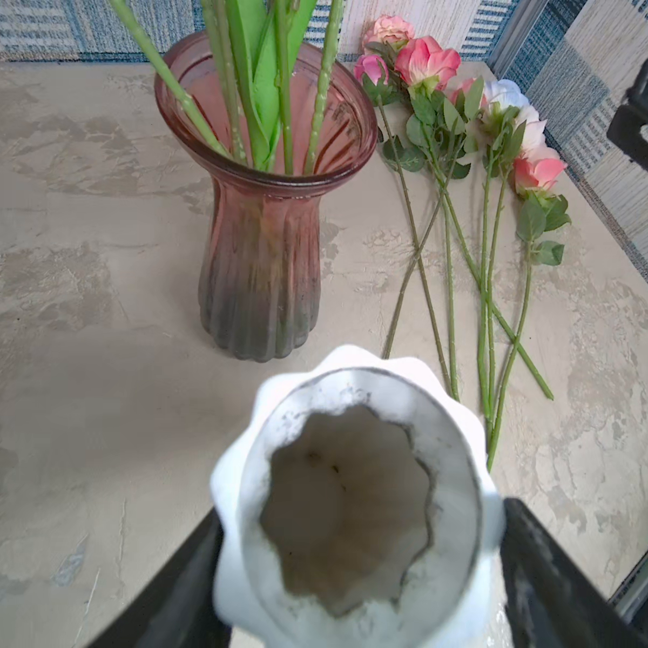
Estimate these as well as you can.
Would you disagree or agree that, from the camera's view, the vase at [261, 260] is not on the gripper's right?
Agree.
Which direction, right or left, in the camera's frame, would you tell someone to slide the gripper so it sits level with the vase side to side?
Left.
